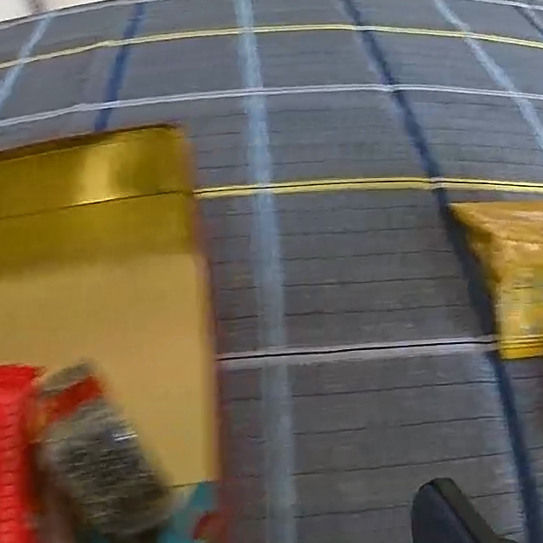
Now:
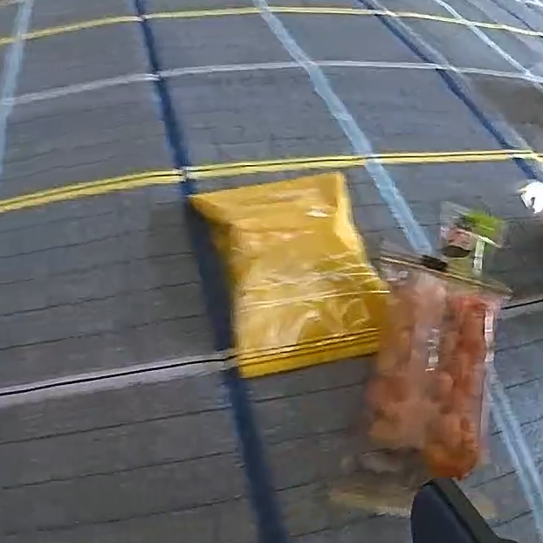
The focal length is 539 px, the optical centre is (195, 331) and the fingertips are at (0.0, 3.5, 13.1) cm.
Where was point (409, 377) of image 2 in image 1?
out of view
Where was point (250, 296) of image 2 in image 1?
[511, 294]
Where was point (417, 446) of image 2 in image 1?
out of view
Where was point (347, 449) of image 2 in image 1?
out of view
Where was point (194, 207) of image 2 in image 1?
[452, 213]
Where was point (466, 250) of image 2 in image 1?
out of view
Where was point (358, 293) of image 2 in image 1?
out of view
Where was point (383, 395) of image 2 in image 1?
out of view
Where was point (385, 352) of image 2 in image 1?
out of view
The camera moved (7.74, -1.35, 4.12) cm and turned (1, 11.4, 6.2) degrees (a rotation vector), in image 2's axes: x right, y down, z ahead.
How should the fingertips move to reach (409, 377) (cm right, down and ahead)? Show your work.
Same point in image 1: out of view, so can't triangulate
Estimated depth ~ 17.6 cm
Right of the camera ~ 7.4 cm
Down from the camera ~ 1.6 cm
Offset = (right, down, depth) - fingertips = (7.4, 1.6, 17.6) - (0.0, 3.5, 13.1) = (7.4, -1.9, 4.5) cm
Between the fingers? no
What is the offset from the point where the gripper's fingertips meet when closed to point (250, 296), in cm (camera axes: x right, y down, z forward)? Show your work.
Same point in image 1: (511, 294)
Lens distortion: too large to triangulate
Estimated depth ~ 20.6 cm
Right of the camera = (x - centre x) * depth / focal length = (250 - 195) * 20.6 / 539 = 2.1 cm
Down from the camera = (y - centre y) * depth / focal length = (296 - 331) * 20.6 / 539 = -1.3 cm
Offset = (right, down, depth) - fingertips = (2.1, -1.3, 20.6) - (0.0, 3.5, 13.1) = (2.1, -4.8, 7.5) cm
Between the fingers? no
